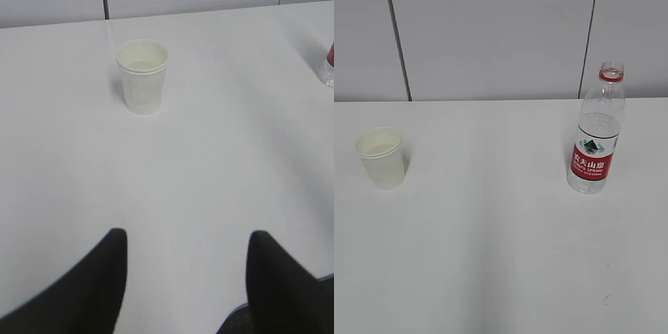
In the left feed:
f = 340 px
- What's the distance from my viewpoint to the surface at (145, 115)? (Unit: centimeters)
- 49.4 centimeters
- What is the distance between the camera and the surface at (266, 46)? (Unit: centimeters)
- 62.3 centimeters
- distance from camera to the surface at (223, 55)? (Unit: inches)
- 23.6 inches
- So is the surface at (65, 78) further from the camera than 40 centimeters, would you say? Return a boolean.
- True
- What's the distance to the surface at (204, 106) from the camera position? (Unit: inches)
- 20.1 inches
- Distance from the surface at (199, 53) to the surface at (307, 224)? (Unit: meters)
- 0.358 meters
